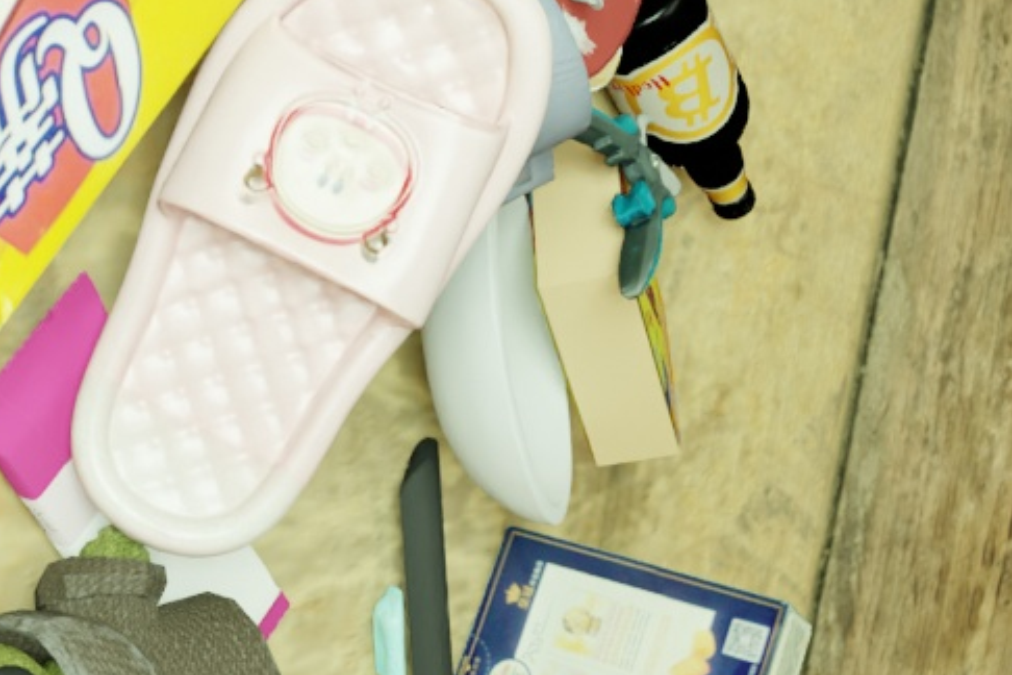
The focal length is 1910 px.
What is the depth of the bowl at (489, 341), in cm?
80.2
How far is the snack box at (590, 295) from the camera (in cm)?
86.1
